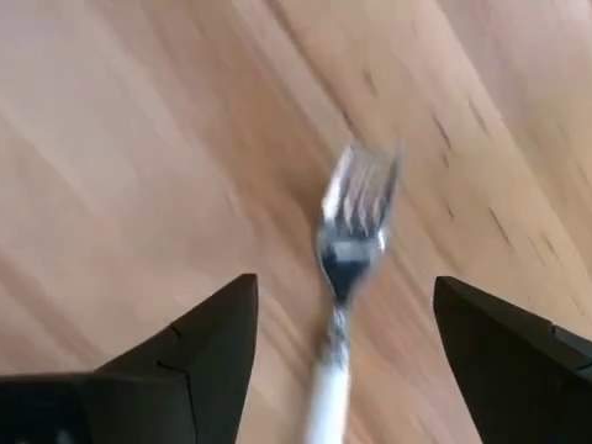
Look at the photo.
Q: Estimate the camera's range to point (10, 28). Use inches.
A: 5.0 in.
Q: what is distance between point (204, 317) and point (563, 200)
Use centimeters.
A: 13.9 cm.
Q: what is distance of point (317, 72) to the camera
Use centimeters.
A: 13.2 cm.
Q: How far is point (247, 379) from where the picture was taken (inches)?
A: 3.6 in.
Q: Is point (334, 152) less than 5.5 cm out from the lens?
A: No.
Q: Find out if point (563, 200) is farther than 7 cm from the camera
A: Yes.
